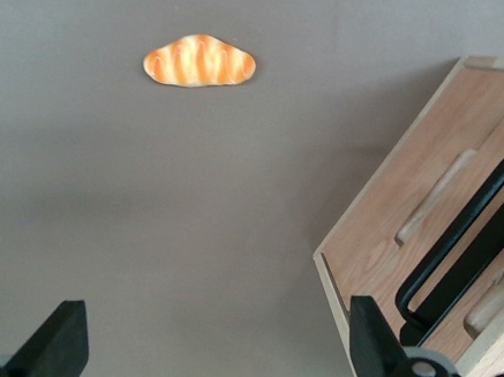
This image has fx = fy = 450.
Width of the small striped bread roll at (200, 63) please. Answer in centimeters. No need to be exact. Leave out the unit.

6

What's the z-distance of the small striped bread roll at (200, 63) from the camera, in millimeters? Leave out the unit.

534

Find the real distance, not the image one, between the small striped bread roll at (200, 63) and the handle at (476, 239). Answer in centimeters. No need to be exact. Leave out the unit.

34

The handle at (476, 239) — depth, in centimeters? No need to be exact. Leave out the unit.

36

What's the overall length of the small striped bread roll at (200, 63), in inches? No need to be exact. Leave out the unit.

5

